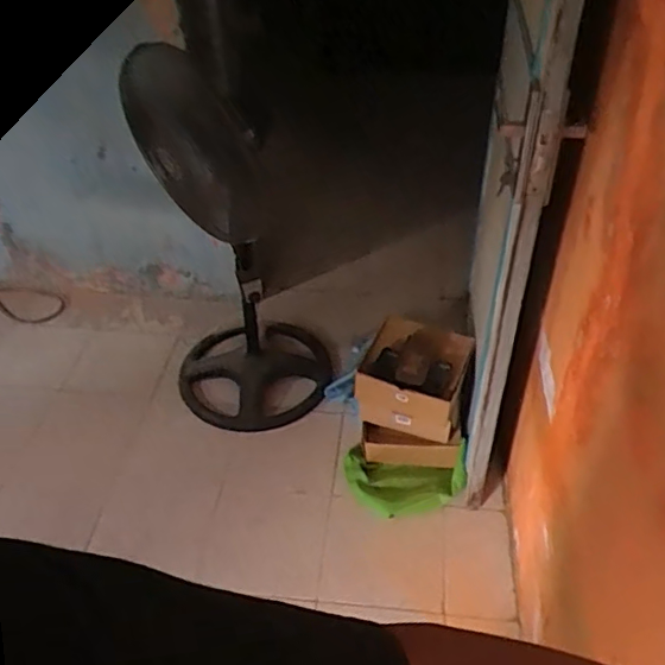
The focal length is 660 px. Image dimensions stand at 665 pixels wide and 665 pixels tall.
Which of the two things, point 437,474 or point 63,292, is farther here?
point 63,292

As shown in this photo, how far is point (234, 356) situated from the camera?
6.638 feet

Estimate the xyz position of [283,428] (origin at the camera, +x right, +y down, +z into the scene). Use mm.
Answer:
(-144, 279, 1939)

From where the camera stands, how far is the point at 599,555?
974 mm

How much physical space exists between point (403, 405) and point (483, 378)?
234 millimetres

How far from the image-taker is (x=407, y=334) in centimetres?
178.7

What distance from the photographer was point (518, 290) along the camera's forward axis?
1.292m

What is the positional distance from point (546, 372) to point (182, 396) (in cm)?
115.3

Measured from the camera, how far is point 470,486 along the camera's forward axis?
1674 mm

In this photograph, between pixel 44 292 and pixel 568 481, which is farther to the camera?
pixel 44 292

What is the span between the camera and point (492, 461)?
65.77 inches

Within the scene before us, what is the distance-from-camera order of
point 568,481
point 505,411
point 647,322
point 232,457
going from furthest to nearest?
1. point 232,457
2. point 505,411
3. point 568,481
4. point 647,322

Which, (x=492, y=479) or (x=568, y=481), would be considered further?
(x=492, y=479)

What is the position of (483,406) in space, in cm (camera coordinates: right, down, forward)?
(35.8, 17.5, 157.0)

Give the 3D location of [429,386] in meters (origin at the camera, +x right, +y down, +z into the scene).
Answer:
(0.250, 0.140, 1.717)

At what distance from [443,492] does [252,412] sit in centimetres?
60.4

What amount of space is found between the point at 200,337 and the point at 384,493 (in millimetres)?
796

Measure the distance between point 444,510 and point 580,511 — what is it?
66.5cm

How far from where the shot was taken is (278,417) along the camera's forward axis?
1966mm

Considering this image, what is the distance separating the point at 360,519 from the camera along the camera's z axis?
1.771 meters

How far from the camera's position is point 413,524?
5.705 feet

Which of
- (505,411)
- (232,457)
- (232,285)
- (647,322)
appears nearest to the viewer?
(647,322)

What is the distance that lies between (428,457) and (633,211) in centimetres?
99.4
